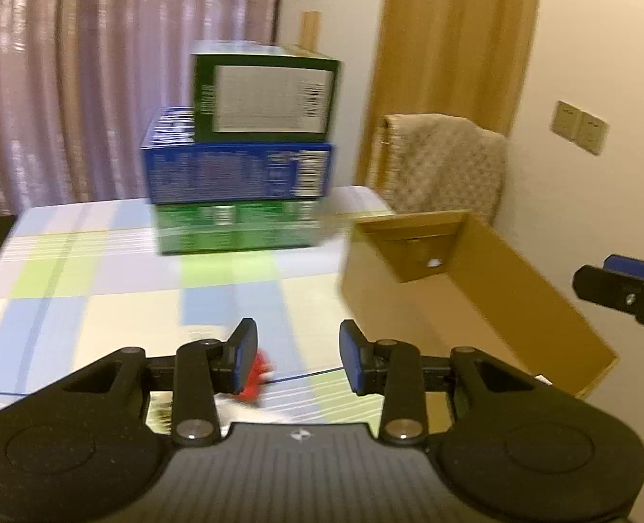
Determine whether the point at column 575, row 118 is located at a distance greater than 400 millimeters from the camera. yes
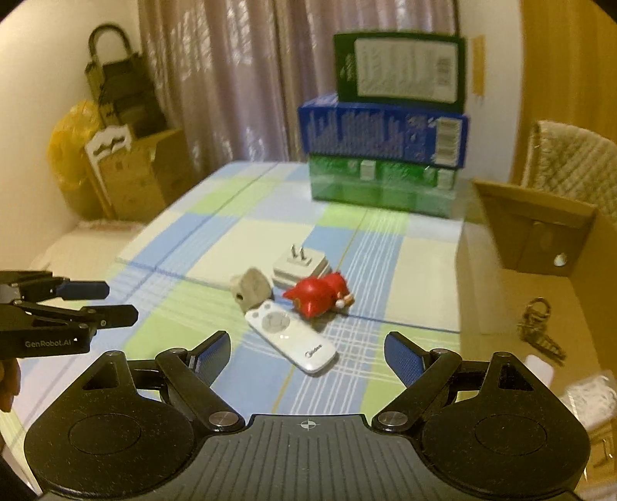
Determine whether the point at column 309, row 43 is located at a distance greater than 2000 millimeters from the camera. no
